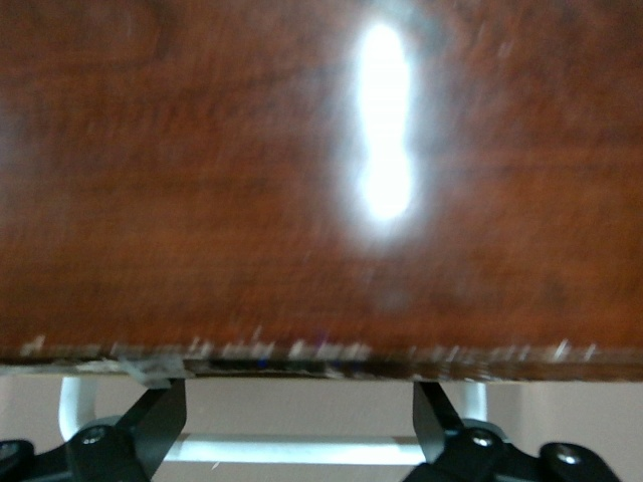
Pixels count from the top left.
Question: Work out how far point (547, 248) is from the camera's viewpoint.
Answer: Estimated at 4.3 inches.

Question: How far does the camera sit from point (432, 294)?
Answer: It's roughly 4.2 inches from the lens.

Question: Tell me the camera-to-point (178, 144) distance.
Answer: About 4.6 inches from the camera.

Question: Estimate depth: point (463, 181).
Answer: I'd say 4.4 inches.

